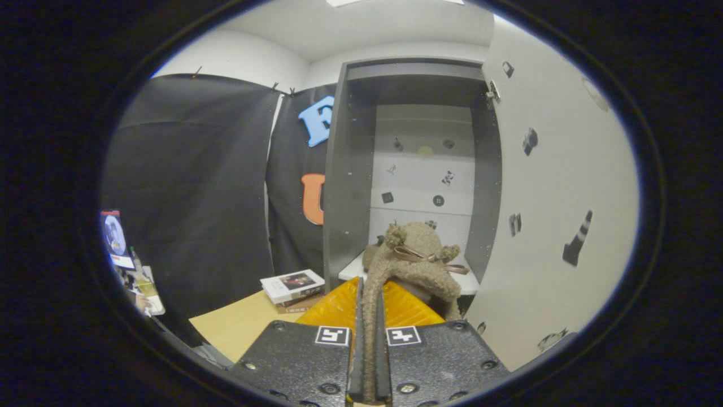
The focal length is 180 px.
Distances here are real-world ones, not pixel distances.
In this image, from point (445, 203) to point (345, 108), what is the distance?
0.438m

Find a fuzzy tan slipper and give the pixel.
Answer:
(415,260)

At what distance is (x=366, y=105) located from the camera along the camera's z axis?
509mm

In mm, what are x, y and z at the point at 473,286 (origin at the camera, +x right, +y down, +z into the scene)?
(251, 203, 349)

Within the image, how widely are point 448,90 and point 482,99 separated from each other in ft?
0.335

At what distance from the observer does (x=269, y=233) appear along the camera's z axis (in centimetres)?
94.1

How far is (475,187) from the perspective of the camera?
0.501 metres

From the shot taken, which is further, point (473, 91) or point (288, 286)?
point (288, 286)

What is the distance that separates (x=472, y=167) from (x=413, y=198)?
0.779 ft

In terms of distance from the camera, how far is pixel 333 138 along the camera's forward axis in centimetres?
37.0

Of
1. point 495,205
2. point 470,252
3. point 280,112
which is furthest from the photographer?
point 280,112

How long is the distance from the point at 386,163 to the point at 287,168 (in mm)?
555

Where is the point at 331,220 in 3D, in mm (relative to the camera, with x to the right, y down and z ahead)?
(-76, 23, 400)

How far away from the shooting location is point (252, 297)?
0.653 m

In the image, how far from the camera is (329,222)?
392 millimetres

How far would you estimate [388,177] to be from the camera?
0.618 metres

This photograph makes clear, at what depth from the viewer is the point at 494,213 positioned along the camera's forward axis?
33.7 centimetres

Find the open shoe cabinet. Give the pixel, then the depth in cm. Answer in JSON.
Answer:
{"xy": [350, 169], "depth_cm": 46.5}

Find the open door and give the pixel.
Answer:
(556, 198)
